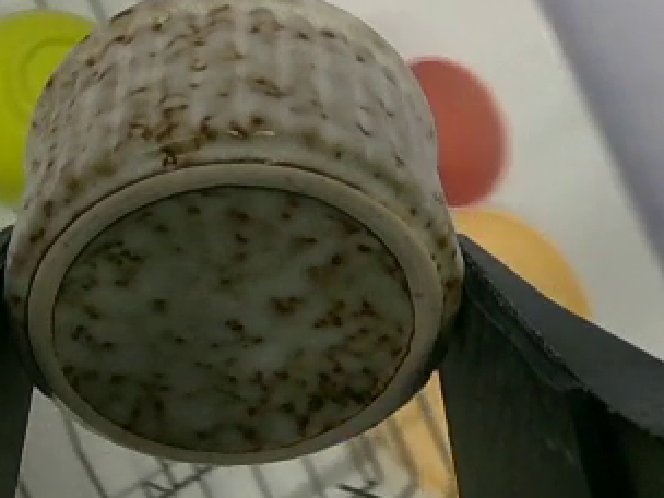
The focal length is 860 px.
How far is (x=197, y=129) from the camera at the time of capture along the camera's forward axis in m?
0.10

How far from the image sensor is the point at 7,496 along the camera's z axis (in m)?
0.12

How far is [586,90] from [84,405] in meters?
0.71

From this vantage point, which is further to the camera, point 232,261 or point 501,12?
point 501,12

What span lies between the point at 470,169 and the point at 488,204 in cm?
15.6

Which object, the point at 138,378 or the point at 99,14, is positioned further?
the point at 99,14

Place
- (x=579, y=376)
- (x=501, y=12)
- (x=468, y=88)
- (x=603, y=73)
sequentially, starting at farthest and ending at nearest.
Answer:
1. (x=603, y=73)
2. (x=501, y=12)
3. (x=468, y=88)
4. (x=579, y=376)

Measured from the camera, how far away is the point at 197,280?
0.365 feet

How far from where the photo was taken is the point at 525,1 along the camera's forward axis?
0.70 metres

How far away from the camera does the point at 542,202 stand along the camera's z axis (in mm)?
676

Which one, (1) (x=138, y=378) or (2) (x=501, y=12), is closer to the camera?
(1) (x=138, y=378)

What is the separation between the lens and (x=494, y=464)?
0.11m

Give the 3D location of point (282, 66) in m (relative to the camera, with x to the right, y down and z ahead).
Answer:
(-0.006, -0.024, 0.109)

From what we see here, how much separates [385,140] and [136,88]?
0.107 ft

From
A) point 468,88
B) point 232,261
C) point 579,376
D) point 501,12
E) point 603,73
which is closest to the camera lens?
point 579,376

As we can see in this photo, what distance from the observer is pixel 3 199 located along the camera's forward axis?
1.391ft

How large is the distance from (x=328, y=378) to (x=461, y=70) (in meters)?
0.38

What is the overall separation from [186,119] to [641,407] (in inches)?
2.28

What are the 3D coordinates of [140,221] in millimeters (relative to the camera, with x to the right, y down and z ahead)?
(-23, -3, 104)

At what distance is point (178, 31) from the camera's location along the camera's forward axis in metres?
0.11

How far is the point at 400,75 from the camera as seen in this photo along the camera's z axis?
127mm

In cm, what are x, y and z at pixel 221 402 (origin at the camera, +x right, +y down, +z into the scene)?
(-1.6, 2.2, 12.6)
